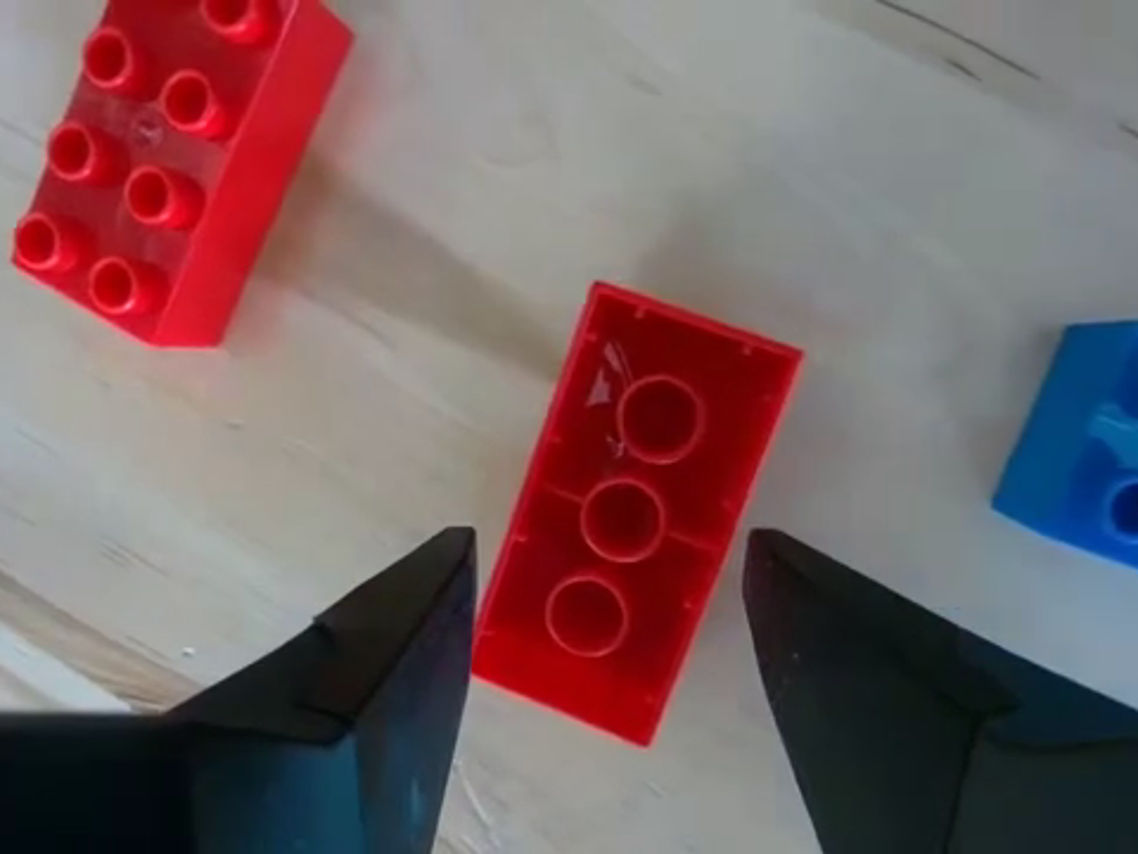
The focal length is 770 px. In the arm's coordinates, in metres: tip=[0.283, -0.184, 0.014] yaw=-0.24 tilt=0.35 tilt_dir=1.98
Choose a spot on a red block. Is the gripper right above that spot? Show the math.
Red block: pixel (676, 380)
Spot straight below the gripper: (623, 568)
Offset right in the image ≈ 0.007 m
Offset up in the image ≈ 0.026 m
Image right, in the arm's axes = (cos(yaw), sin(yaw)) = (cos(-0.24), sin(-0.24)) = (0.971, -0.238)
Image up, in the arm's axes = (-sin(yaw), cos(yaw)) = (0.238, 0.971)
Move = offset right · image right + offset up · image up = 0.007 · (0.971, -0.238) + 0.026 · (0.238, 0.971) = (0.013, 0.024) m
New position = tip + move = (0.283, -0.184) + (0.013, 0.024) = (0.296, -0.160) m
Length of the move = √(0.013² + 0.024²) = 0.027 m
Lined up (within 0.02 m)? 0.027 ≥ 0.02, so no
